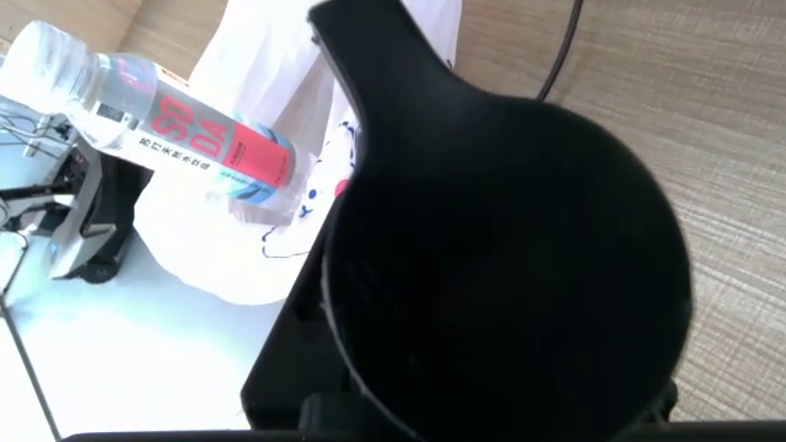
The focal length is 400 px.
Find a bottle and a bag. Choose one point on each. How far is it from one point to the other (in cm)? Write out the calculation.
Bottle: at (129, 106), depth ≈ 20.7 cm
Bag: at (263, 75), depth ≈ 35.5 cm
Gap in the image plane ≈ 7.3 cm
Depth gap = 35.5 − 20.7 = 14.8 cm
Total distance = √(gap in the image plane² + depth gap²) = √(7.3² + 14.8²) = 16.5 cm
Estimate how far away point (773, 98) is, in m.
0.21
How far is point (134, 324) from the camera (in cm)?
149.4
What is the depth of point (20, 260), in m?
2.08
